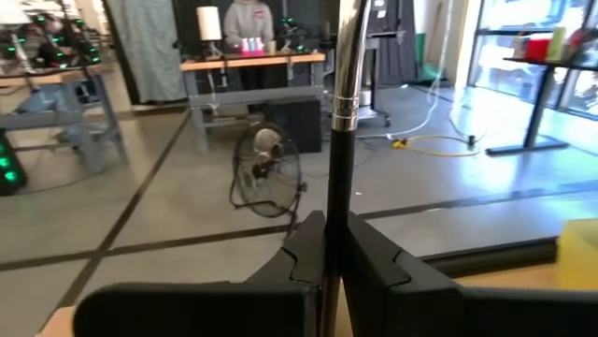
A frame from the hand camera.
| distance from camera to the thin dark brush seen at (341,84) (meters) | 0.080 |
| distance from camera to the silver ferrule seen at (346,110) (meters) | 0.082 |
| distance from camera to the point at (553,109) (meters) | 3.372 |
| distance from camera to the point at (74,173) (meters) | 2.624 |
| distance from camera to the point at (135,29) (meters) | 4.075 |
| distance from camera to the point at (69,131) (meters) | 2.740 |
